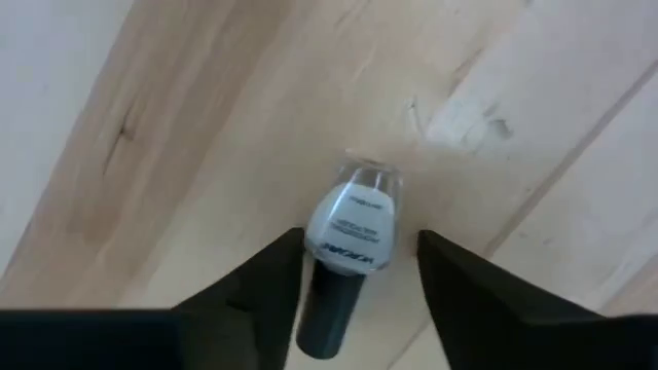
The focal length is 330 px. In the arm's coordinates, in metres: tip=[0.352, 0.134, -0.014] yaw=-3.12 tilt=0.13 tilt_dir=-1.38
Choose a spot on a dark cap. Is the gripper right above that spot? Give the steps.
Dark cap: pixel (334, 289)
Where the gripper would land: (361, 243)
Offset right in the image: about -0.009 m
Offset up in the image: about -0.010 m
Image right, in the arm's axes = (cos(yaw), sin(yaw)) = (cos(-3.12), sin(-3.12)) = (-1.000, -0.022)
Image up, in the arm's axes = (-sin(yaw), cos(yaw)) = (0.022, -1.000)
Move = offset right * image right + offset up * image up = -0.009 * (-1.000, -0.022) + (-0.010) * (0.022, -1.000) = (0.009, 0.010) m
New position = tip + move = (0.352, 0.134) + (0.009, 0.010) = (0.361, 0.144) m
Distance to move = sqrt(0.009^2 + 0.010^2) = 0.013 m
Lined up (within 0.02 m)? 0.013 < 0.02, so yes
